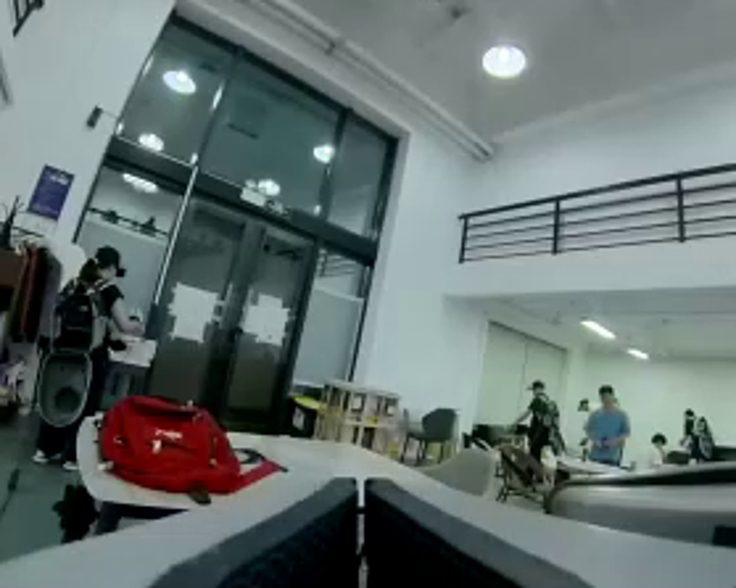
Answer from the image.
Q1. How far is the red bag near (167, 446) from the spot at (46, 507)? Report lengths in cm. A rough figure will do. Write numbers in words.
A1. One hundred fifty-three centimetres.

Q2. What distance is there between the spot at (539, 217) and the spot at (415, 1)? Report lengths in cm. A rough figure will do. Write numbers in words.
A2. Three hundred eight centimetres.

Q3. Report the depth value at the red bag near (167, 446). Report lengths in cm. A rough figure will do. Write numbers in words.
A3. Ninety centimetres.

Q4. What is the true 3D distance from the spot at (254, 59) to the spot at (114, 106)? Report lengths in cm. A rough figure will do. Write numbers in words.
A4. One hundred ninety-five centimetres.

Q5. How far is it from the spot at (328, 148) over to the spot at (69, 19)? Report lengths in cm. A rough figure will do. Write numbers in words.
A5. Three hundred thirty-two centimetres.

